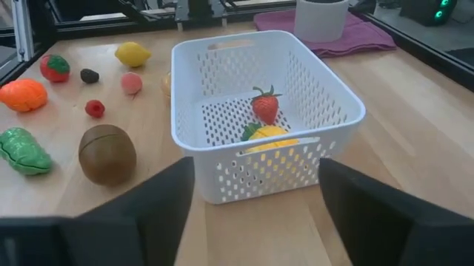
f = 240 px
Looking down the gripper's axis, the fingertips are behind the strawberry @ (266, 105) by 0.19 meters.
